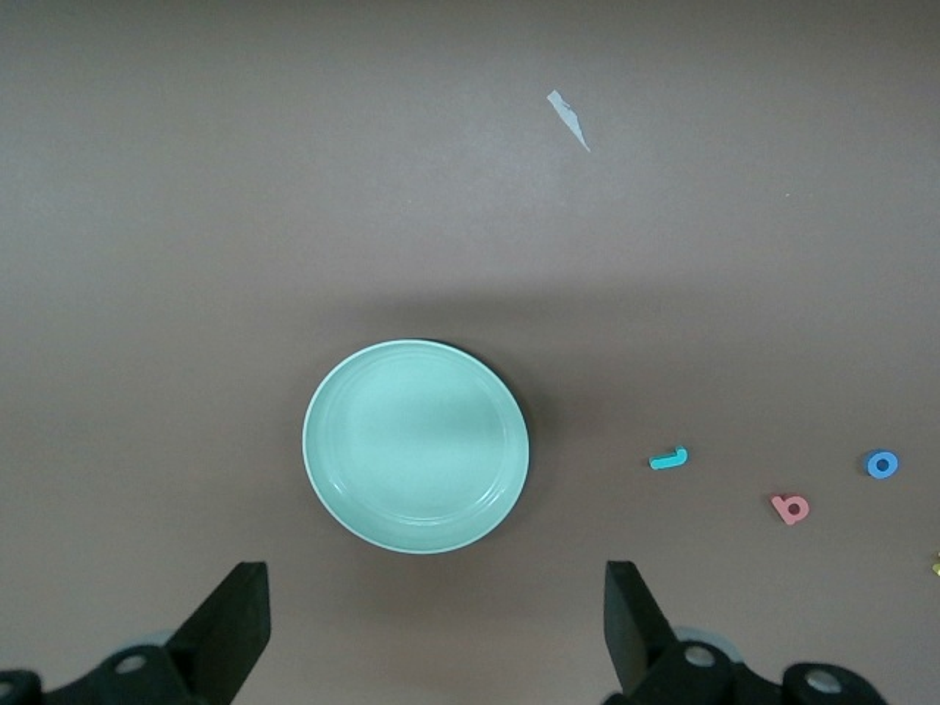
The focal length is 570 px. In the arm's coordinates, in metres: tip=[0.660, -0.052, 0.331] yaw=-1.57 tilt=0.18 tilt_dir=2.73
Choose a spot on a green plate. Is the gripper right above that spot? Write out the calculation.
Green plate: at (416, 439)
Going straight down, the gripper lands at: (491, 330)
Offset right in the image ≈ -0.068 m
Offset up in the image ≈ -0.099 m
Image right, in the arm's axes = (cos(yaw), sin(yaw)) = (cos(-1.57), sin(-1.57)) = (0.001, -1.000)
Image up, in the arm's axes = (-sin(yaw), cos(yaw)) = (1.000, 0.001)
Move = offset right × image right + offset up × image up = -0.068 × (0.001, -1.000) + (-0.099) × (1.000, 0.001) = (-0.099, 0.068) m
New position = tip + move = (0.660, -0.052) + (-0.099, 0.068) = (0.561, 0.016) m
Distance to move = √((-0.099)² + 0.068²) = 0.120 m
Lined up (within 0.02 m)? 0.120 ≥ 0.02, so no
